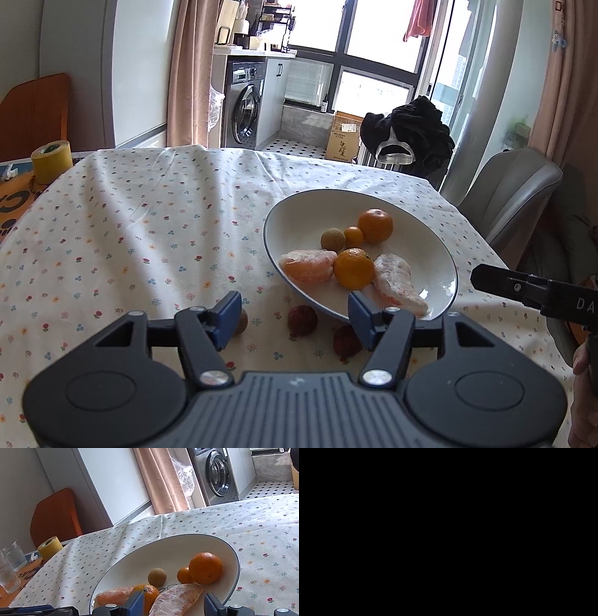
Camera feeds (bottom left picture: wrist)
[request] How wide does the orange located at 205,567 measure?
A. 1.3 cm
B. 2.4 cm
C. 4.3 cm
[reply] C. 4.3 cm
